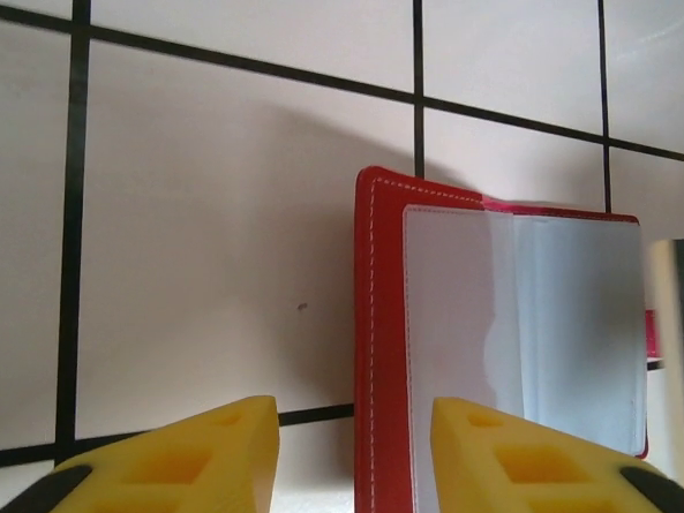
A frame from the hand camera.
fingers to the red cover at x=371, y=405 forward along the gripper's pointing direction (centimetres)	1.5
